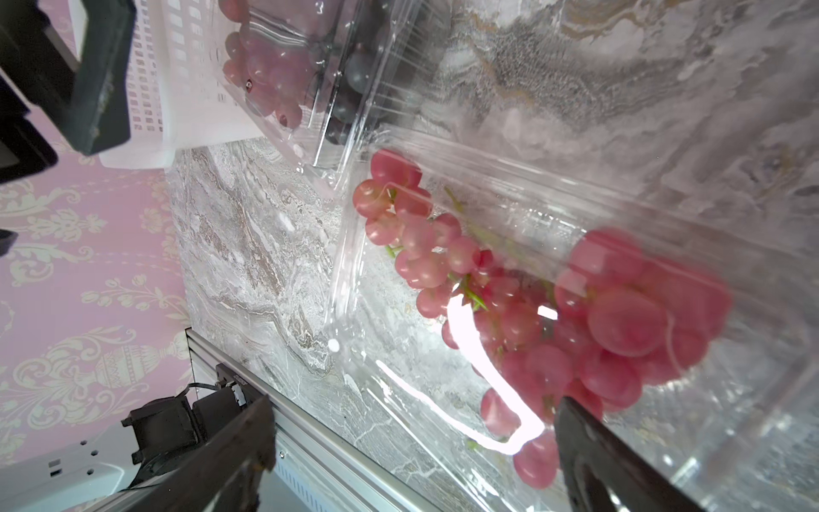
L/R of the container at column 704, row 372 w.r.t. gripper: right
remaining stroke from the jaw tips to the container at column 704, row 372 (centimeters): 3.1
